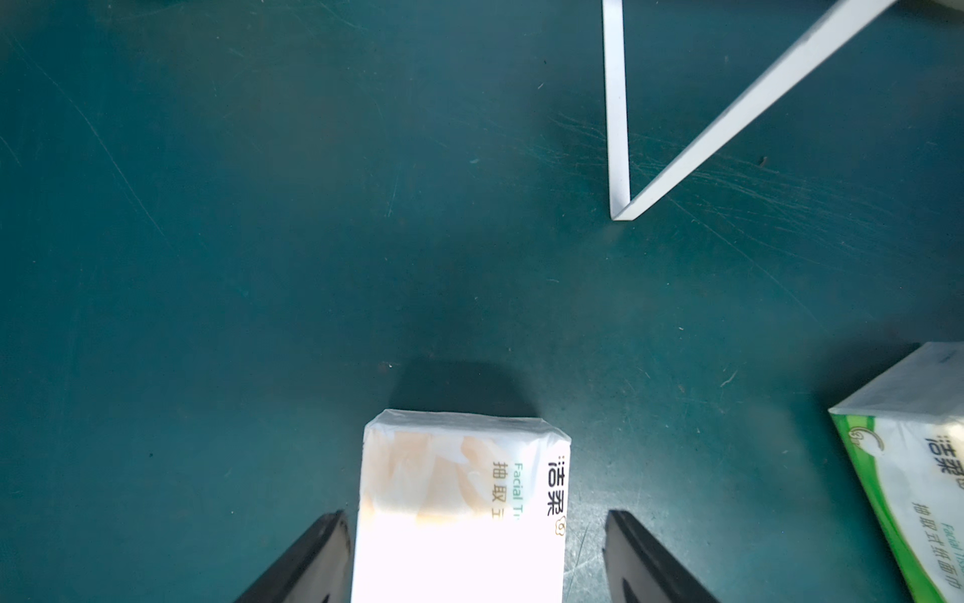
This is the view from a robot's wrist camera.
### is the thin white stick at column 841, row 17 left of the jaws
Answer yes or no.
No.

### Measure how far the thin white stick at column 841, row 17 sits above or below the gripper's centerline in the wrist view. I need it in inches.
Up by 4.3 in.

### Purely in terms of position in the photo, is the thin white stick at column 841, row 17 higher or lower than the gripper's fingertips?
Higher.

